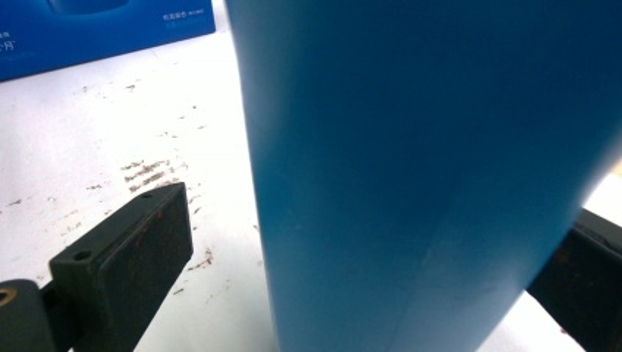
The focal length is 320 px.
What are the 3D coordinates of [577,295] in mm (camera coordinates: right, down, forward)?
(57, 26, 68)

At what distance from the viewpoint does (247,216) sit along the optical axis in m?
0.193

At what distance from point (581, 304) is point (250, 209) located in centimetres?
16.1

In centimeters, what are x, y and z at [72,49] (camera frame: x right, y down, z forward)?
(-24.0, -12.7, 31.9)

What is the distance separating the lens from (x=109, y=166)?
22.1cm

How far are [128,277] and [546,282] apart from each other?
0.304 ft

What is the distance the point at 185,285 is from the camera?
161 millimetres

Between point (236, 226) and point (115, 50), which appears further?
point (115, 50)

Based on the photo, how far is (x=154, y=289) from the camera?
7.5cm

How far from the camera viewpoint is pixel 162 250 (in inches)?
3.06

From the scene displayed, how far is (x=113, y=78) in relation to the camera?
1.023 ft

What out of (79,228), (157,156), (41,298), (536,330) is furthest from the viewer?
(157,156)

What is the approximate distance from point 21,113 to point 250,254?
247 mm

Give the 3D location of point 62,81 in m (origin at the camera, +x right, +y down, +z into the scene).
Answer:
(-0.240, -0.091, 0.305)

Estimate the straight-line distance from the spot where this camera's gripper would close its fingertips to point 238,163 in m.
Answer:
0.130

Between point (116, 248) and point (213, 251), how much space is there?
0.388 ft

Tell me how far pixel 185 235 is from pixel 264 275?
3.30 inches

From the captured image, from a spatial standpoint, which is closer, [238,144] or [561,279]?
[561,279]

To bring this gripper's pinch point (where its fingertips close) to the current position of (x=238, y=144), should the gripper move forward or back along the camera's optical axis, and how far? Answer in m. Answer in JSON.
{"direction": "forward", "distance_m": 0.130}

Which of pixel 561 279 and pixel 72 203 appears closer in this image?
pixel 561 279

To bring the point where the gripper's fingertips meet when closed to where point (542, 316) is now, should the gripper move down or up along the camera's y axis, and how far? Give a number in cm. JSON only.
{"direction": "down", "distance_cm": 6.2}

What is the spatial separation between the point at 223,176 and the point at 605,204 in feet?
0.828

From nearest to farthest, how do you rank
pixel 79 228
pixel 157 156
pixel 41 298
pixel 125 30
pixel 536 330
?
1. pixel 41 298
2. pixel 536 330
3. pixel 79 228
4. pixel 157 156
5. pixel 125 30

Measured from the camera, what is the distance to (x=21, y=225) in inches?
7.26

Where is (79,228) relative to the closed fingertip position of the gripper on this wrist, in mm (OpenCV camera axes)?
(-143, 24, 72)

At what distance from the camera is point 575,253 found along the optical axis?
0.066m

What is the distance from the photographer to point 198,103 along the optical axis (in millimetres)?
282
